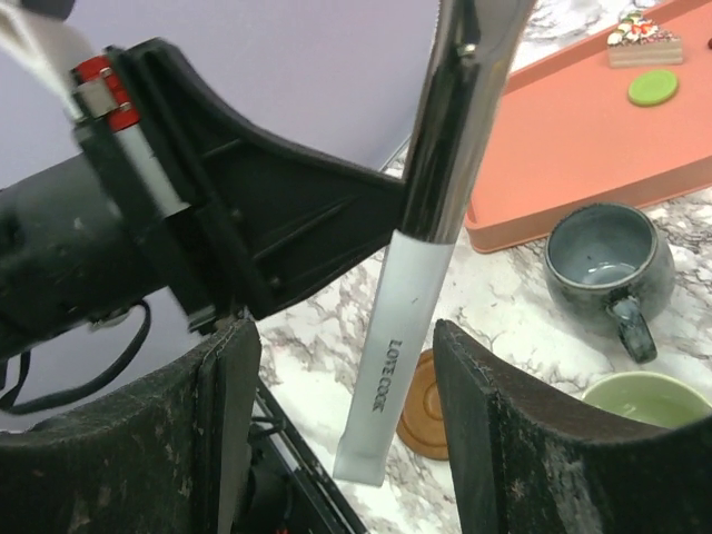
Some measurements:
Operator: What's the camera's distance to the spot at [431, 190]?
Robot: Approx. 145 millimeters
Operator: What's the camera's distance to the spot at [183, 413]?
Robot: Approx. 86 millimeters
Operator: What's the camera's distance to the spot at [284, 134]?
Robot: Approx. 644 millimeters
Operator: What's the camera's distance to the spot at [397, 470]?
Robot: Approx. 455 millimeters
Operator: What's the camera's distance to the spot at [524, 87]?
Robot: Approx. 602 millimeters
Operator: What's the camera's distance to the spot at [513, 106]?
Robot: Approx. 596 millimeters
